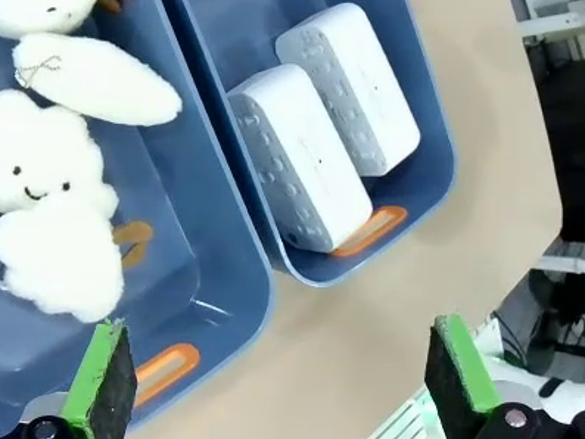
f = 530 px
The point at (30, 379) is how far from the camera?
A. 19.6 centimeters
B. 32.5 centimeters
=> B
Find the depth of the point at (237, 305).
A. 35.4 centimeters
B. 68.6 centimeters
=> A
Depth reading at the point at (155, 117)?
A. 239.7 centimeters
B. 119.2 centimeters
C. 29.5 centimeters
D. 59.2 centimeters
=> C
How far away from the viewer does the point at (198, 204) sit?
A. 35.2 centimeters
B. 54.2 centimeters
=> A
